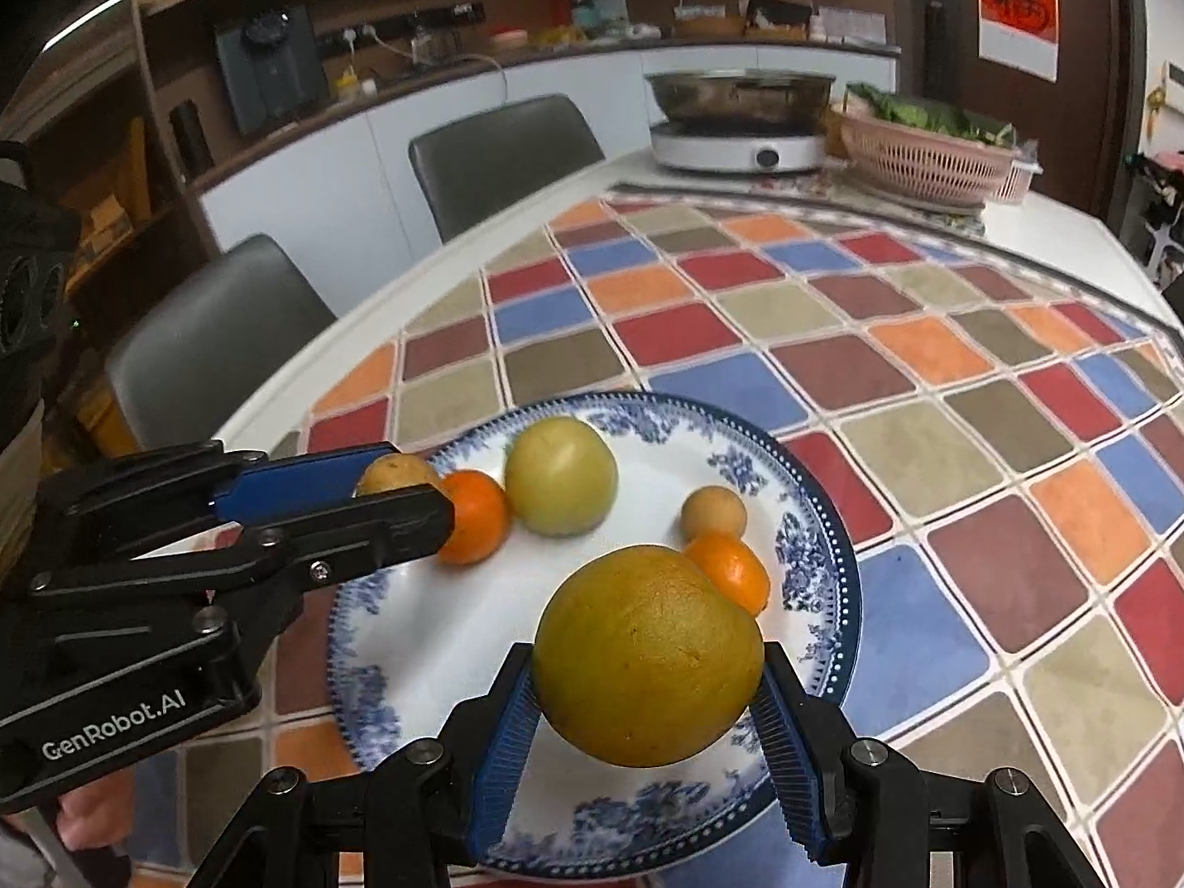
[request] For an observer way out past the green fruit at (x=562, y=475) and the large yellow fruit at (x=644, y=662), facing the camera, which would be the foreground object, the green fruit at (x=562, y=475) or the large yellow fruit at (x=644, y=662)?
[reply] the green fruit
[request] In a depth map where nearer surfaces are rendered brighter, which of the large yellow fruit at (x=644, y=662) or the green fruit at (x=562, y=475) would appear brighter?
[reply] the large yellow fruit
